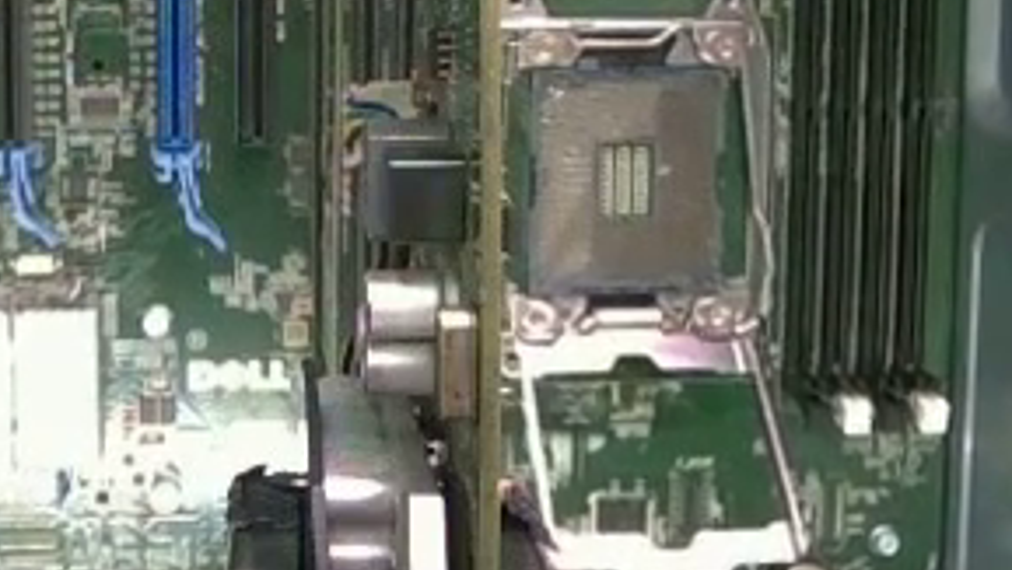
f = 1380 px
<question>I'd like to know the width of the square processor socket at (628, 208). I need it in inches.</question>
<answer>1.9</answer>
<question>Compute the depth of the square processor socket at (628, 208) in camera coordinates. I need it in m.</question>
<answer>0.356</answer>
